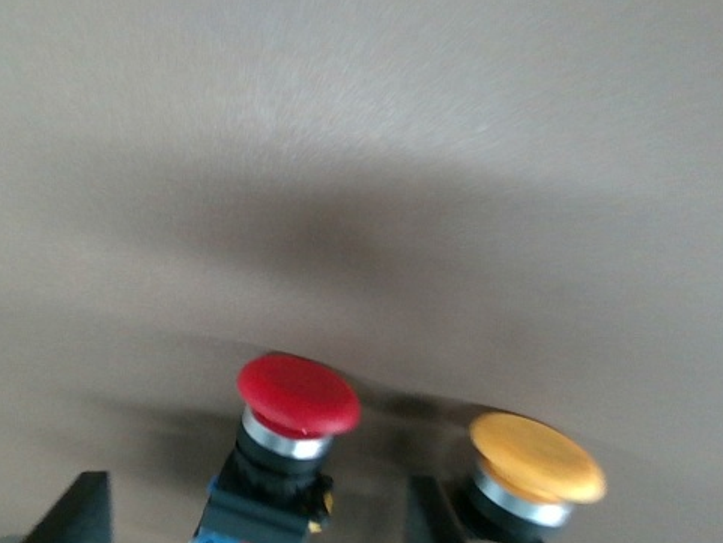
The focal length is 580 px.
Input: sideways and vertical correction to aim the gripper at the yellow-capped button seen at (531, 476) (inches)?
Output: right by 3.0 inches; up by 0.2 inches
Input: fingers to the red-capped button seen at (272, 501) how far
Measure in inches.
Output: 0.6 inches
